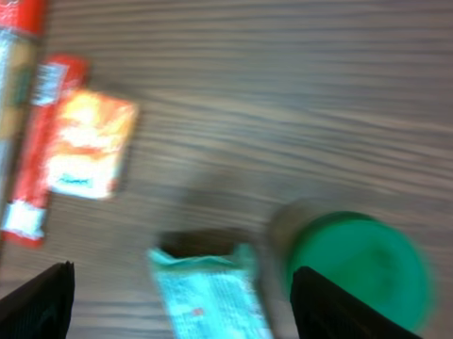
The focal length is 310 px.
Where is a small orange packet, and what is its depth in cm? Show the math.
Location: (96, 117)
Edge pixels: (74, 195), (103, 93)
Span in pixels = √((103 - 74)² + (195 - 93)²) = 106 px
Actual span ≈ 7.7 cm
Distance = focal length × actual span / span in pixels = 310 × 7.7 / 106 = 22.5 cm
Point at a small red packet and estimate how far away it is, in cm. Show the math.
Location: (62, 71)
Edge pixels: (17, 242), (66, 55)
Span in pixels = √((66 - 17)² + (242 - 55)²) = 193 px
Actual span ≈ 15.8 cm
Distance = focal length × actual span / span in pixels = 310 × 15.8 / 193 = 25.4 cm
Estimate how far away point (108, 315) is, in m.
0.25
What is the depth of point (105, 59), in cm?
24.4
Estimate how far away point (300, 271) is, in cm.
8.9
